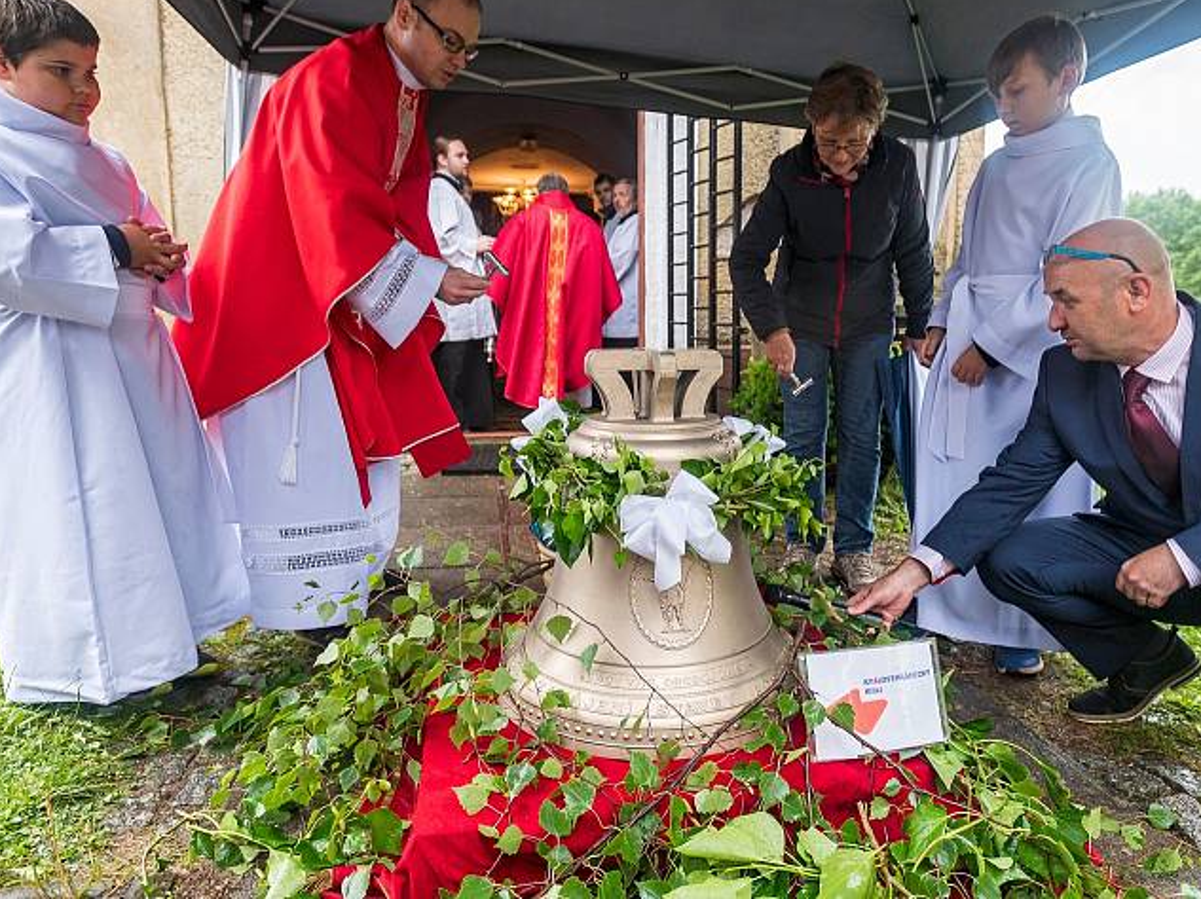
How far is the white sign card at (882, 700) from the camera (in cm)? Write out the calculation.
Endpoints: (811, 726), (945, 711)
True size ≈ 24.2 cm
Size in the image = √((945 - 811)² + (726 - 711)²) = 135 px
Focal length ≈ 780 px
Depth = focal length · true size / size in the image = 780 · 24.2 / 135 = 139.8 cm
